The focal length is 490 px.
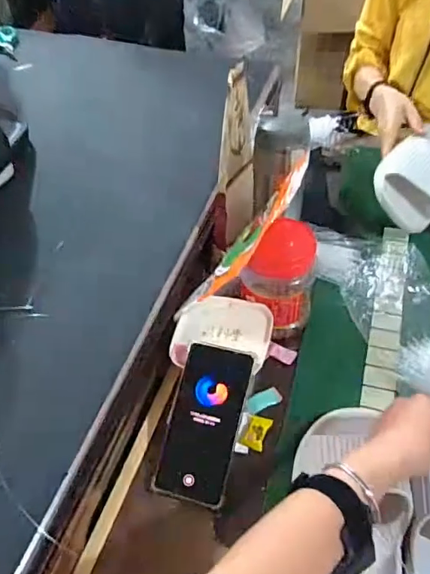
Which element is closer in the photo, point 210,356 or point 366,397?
point 210,356

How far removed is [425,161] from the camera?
30.60 inches

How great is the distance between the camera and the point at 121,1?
5.183 ft

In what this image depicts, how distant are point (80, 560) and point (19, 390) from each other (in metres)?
0.18

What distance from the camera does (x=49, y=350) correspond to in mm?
542

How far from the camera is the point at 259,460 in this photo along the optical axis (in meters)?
0.53

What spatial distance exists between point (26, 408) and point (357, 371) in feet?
1.25

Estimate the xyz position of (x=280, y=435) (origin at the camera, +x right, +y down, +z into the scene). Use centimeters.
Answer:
(7.5, 17.3, 54.6)

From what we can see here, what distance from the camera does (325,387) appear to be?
1.890 feet

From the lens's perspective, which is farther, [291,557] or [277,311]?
[277,311]

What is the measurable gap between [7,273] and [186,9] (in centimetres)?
116.3

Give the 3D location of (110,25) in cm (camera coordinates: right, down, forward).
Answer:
(-31.9, -79.6, 160.6)

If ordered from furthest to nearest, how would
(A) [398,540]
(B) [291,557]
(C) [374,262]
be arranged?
(C) [374,262], (A) [398,540], (B) [291,557]

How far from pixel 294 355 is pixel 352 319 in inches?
3.58

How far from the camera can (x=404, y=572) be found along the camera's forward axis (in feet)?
1.37

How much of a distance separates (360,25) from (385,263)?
0.60 metres

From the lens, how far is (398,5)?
0.97m

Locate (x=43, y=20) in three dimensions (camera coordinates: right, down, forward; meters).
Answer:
(-0.512, -0.785, 1.562)

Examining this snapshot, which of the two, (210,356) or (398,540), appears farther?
(210,356)

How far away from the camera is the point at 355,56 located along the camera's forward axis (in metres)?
1.06

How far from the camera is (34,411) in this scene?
1.670ft

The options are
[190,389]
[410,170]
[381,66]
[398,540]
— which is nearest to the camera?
[398,540]

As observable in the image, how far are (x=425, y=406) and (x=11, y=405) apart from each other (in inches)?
16.00
